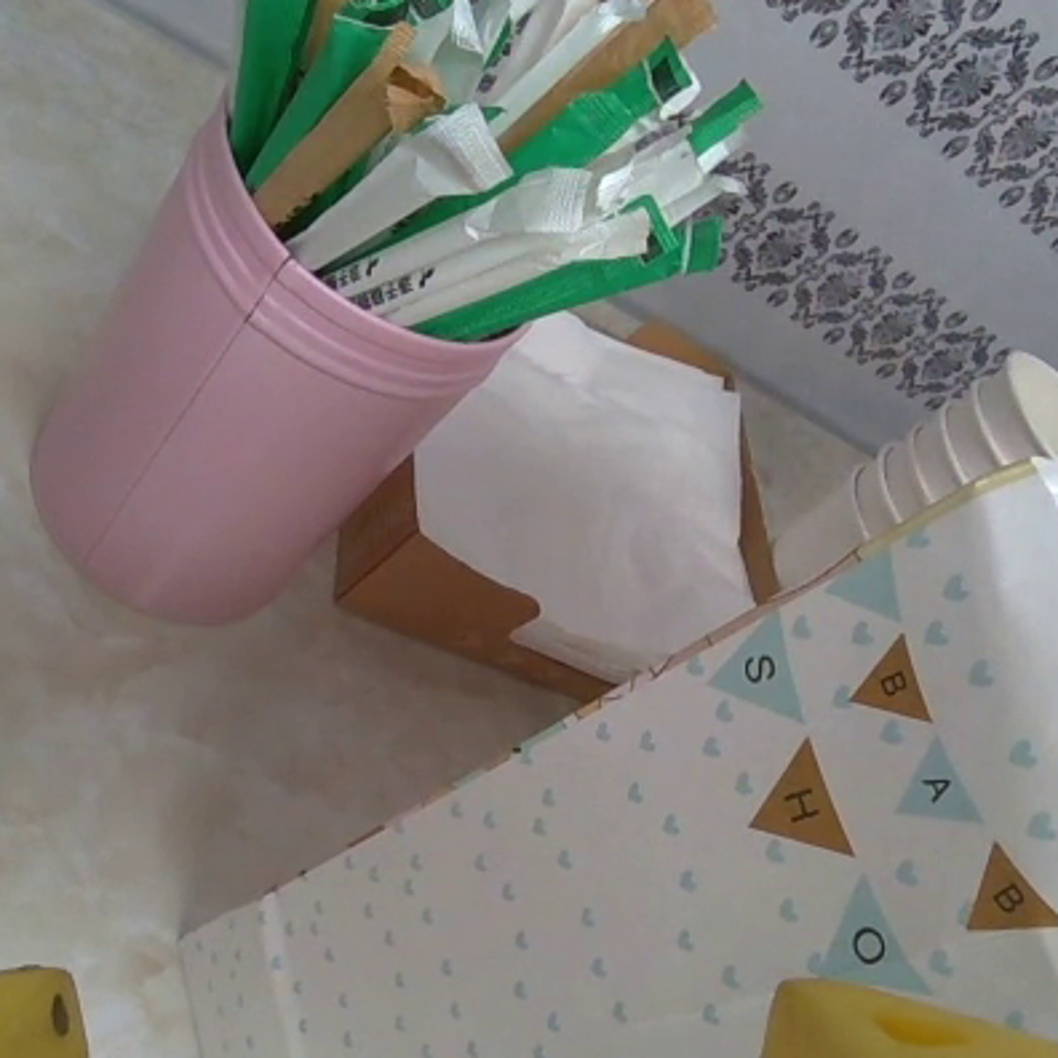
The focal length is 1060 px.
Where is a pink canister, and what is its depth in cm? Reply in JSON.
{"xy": [241, 404], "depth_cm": 28.5}
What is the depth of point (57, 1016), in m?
0.088
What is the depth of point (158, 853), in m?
0.333
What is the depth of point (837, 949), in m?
0.155
